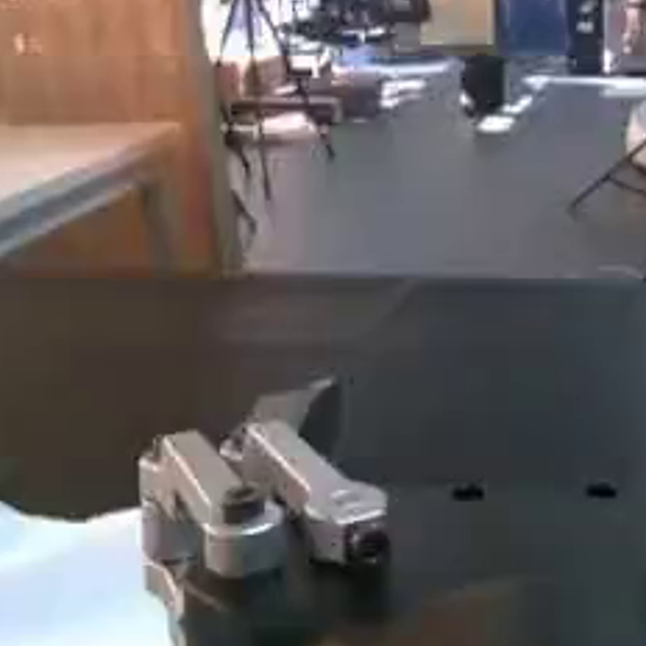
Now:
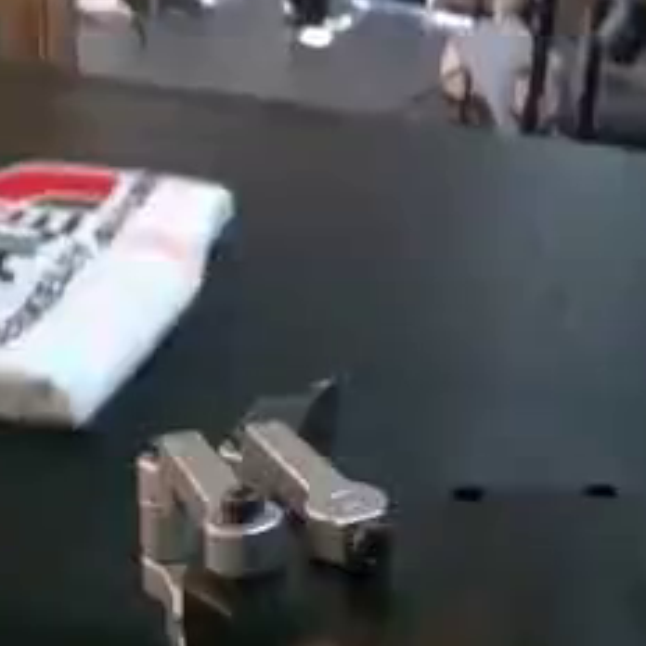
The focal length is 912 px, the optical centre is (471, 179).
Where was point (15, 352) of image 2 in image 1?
out of view
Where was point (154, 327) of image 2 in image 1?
out of view
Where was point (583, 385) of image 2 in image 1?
out of view
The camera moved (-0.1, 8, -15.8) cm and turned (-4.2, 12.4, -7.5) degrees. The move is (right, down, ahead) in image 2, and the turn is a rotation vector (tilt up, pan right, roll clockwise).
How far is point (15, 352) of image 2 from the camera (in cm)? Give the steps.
Same point in image 1: out of view, so can't triangulate
Depth ≈ 33.6 cm
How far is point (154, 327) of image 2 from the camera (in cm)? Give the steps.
Same point in image 1: out of view, so can't triangulate
Depth ≈ 38.0 cm
